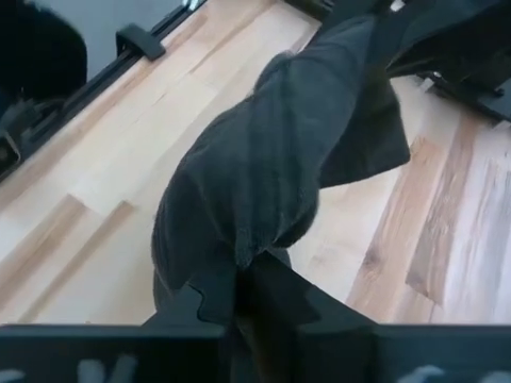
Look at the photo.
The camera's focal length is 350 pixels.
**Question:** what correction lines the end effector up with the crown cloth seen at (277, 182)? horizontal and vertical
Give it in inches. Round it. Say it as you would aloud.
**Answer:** right zero inches and up one inch

